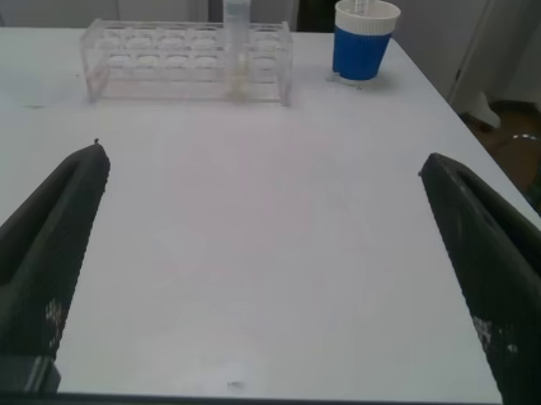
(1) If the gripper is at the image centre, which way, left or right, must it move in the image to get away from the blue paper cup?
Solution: left
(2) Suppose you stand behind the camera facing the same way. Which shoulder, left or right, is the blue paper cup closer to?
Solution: right
